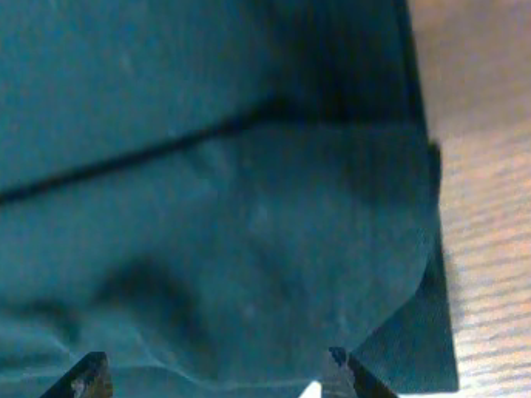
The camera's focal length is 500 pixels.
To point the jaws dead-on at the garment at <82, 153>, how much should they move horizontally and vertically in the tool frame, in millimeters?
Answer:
47 mm to the left; 14 mm up
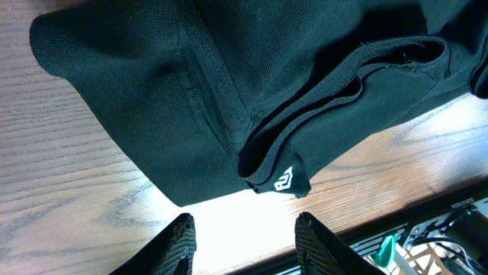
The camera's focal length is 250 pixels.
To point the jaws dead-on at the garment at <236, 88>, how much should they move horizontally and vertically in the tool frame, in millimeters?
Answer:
4 mm to the left; 37 mm up
